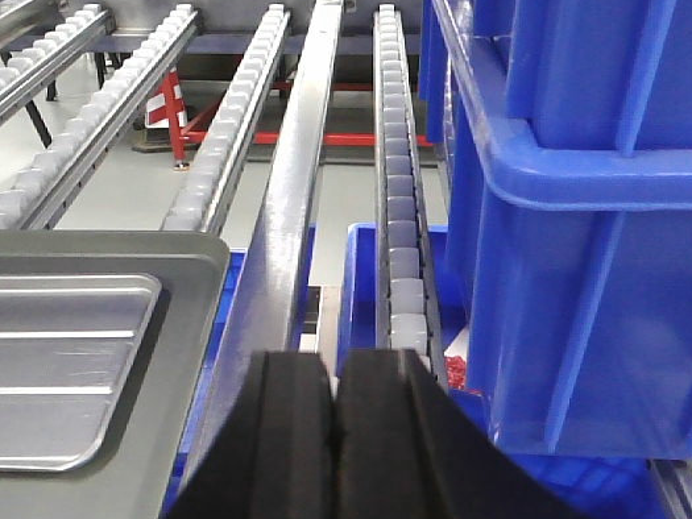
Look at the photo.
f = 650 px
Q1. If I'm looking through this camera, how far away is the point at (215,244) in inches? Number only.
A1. 17.6

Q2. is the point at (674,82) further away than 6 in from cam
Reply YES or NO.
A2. YES.

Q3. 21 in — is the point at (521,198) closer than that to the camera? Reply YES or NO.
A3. YES.

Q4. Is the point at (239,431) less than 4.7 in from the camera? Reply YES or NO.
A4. YES.

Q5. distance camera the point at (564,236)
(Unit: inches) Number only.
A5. 10.0

